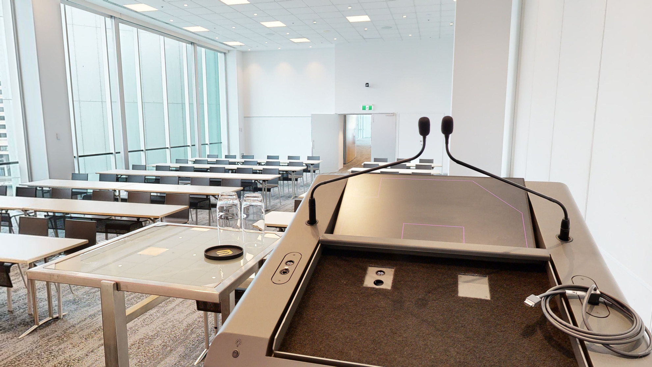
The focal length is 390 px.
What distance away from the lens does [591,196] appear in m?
2.41

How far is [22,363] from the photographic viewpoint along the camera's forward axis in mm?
2551

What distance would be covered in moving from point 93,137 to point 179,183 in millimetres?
2767

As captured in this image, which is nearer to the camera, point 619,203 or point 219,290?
point 219,290

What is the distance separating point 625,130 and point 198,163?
9297 millimetres

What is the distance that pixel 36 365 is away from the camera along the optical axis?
99.3 inches

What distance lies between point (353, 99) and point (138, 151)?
21.6 ft

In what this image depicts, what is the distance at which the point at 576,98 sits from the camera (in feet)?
9.29

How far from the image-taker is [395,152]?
41.0 ft

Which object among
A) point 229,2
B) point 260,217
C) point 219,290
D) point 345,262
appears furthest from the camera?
point 229,2

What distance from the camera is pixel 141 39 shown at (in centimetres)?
988

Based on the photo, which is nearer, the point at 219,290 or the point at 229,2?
the point at 219,290

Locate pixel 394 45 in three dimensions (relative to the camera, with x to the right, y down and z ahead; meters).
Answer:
(2.12, -4.28, 12.05)

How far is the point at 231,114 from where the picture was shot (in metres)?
13.7

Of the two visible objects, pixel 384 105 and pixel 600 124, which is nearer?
pixel 600 124

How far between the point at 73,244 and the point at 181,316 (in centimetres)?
100

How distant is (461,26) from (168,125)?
329 inches

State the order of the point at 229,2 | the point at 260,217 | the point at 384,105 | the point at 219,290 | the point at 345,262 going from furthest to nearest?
the point at 384,105 > the point at 229,2 > the point at 260,217 > the point at 219,290 > the point at 345,262

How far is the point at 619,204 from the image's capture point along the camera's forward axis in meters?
2.02

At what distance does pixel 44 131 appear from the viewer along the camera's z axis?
22.9ft

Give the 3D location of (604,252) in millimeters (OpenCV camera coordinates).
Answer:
(1593, 394, 2217)

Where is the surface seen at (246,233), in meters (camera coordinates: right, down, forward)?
(-0.43, 0.27, 2.11)

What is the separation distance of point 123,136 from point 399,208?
952 centimetres
